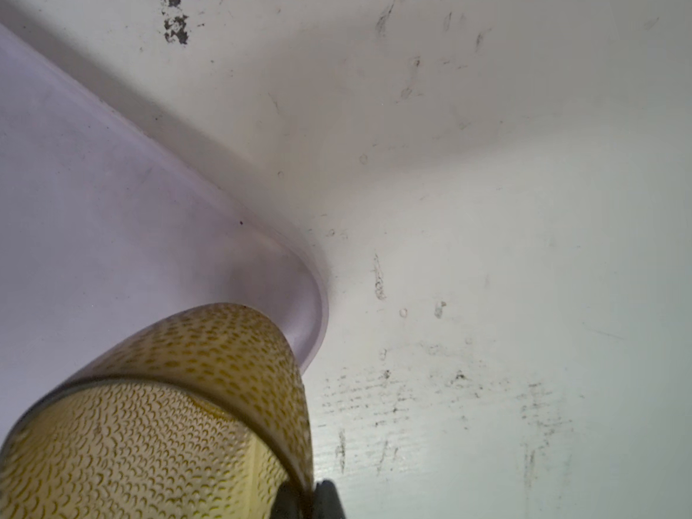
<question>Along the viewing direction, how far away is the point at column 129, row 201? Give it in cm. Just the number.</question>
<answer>18.0</answer>
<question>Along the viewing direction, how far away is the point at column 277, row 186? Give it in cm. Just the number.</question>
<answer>18.8</answer>
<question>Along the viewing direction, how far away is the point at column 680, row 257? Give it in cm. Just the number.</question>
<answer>20.8</answer>
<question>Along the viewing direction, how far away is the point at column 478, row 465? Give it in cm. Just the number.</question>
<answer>20.9</answer>
